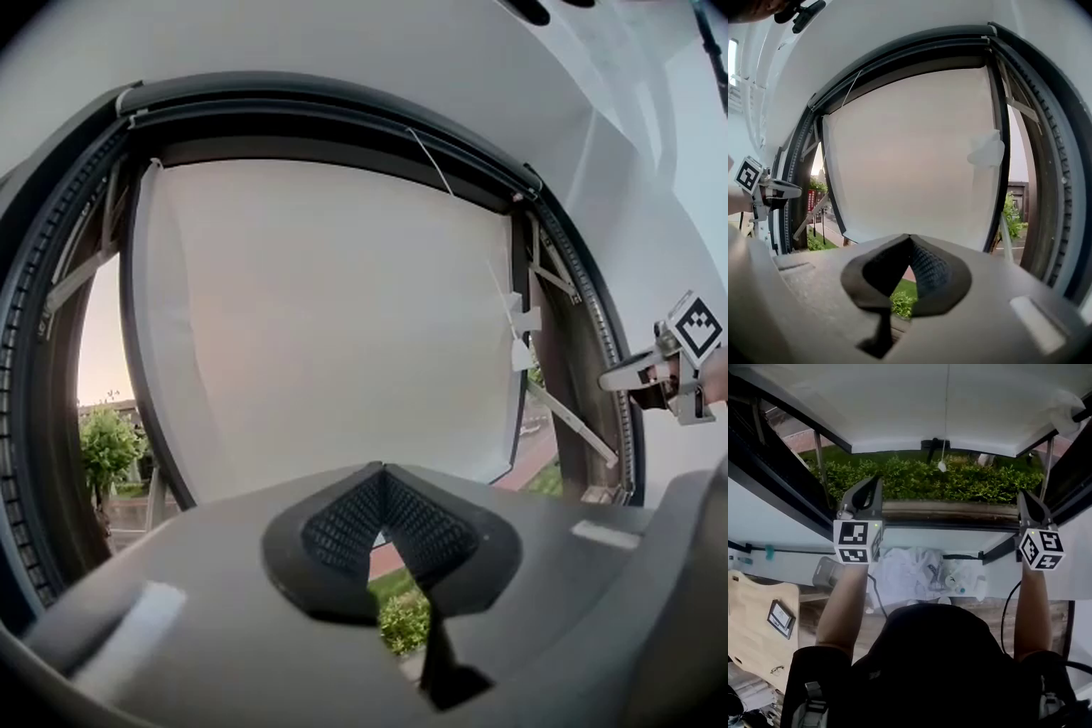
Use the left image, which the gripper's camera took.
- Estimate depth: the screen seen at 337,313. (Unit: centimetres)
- 34.3 centimetres
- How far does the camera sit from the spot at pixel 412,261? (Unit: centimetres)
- 37.8 centimetres
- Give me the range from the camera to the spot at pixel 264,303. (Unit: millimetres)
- 301 millimetres
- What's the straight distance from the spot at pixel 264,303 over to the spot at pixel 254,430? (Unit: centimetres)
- 19.7 centimetres
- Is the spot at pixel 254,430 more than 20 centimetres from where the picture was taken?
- Yep
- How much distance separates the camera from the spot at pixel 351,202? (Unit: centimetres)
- 32.1 centimetres
